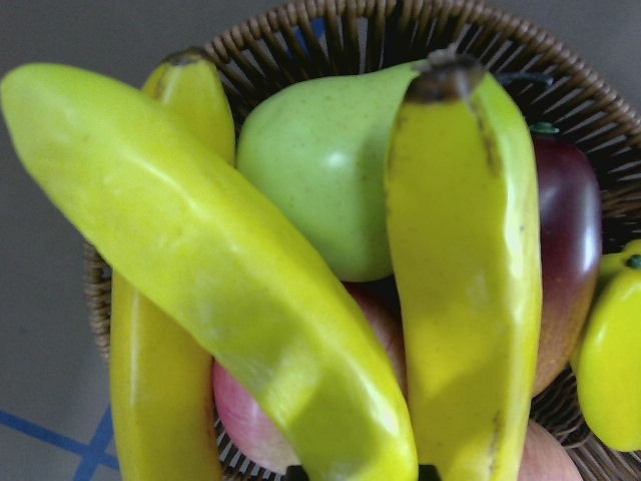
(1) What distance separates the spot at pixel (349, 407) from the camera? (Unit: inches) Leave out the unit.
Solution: 4
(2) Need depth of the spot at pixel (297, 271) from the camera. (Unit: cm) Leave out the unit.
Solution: 11
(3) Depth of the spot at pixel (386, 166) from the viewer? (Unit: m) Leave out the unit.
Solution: 0.11
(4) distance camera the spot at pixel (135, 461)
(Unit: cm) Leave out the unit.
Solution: 16
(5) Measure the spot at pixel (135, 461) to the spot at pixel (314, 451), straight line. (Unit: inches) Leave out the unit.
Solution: 3
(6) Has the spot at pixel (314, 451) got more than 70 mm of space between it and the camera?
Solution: Yes.
